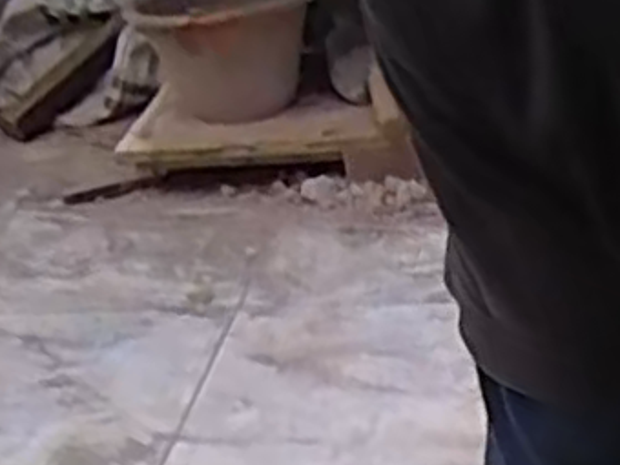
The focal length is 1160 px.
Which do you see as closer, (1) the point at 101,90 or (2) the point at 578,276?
(2) the point at 578,276

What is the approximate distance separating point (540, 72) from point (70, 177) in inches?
61.67

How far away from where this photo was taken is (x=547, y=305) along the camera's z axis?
328 mm

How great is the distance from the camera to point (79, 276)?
4.832 ft

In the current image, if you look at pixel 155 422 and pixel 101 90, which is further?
pixel 101 90

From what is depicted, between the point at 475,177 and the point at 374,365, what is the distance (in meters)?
0.872

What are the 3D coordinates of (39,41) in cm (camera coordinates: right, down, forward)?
(-46.1, -32.5, 207.5)

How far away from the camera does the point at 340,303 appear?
4.418 feet

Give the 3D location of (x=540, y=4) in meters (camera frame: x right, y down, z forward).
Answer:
(0.053, -0.052, 0.265)

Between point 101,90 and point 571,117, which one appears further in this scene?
point 101,90

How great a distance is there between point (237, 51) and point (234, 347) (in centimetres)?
55.1

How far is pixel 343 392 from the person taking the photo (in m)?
1.153

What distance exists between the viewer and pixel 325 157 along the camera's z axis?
5.378 feet

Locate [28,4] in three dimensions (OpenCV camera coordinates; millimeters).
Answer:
(-486, -393, 2109)

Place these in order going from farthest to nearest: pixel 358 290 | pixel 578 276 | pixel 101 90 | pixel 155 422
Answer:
1. pixel 101 90
2. pixel 358 290
3. pixel 155 422
4. pixel 578 276

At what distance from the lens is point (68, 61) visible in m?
2.053

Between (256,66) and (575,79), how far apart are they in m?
1.456

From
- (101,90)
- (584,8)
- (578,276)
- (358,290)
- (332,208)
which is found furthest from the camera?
(101,90)

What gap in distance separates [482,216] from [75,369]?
1.020 meters

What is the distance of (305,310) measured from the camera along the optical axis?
1320 millimetres

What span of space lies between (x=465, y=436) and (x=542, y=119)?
813 mm

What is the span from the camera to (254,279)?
4.597ft

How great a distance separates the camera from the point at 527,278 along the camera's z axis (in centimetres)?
33.6
